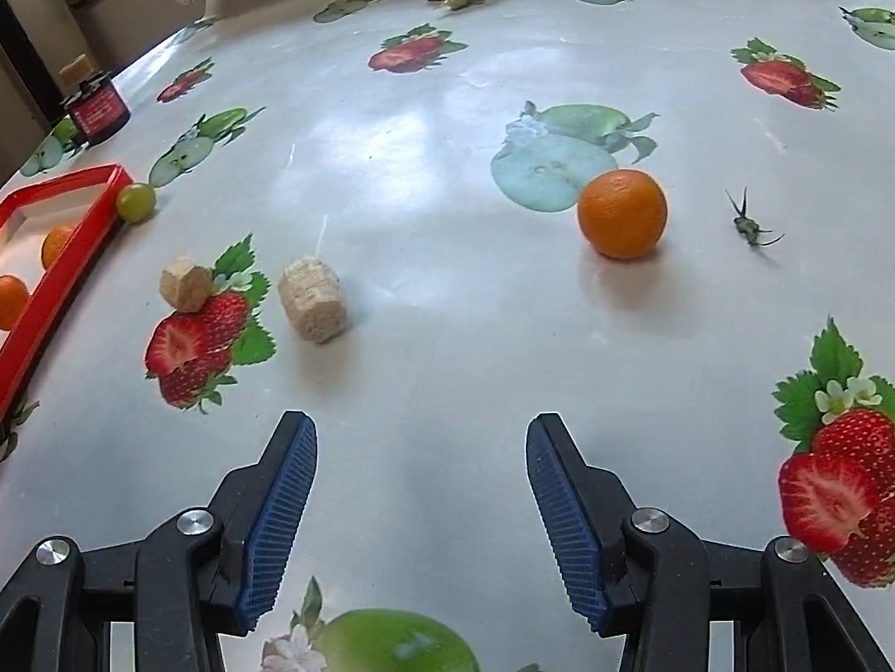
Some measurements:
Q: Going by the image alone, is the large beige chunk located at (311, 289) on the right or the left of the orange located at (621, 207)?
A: left
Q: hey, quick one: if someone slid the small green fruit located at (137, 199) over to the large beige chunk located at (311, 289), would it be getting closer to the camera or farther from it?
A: closer
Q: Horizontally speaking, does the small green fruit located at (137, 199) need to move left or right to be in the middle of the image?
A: right
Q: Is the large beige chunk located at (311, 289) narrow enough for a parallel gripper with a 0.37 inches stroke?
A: no
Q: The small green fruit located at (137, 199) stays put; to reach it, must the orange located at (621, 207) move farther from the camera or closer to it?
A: farther
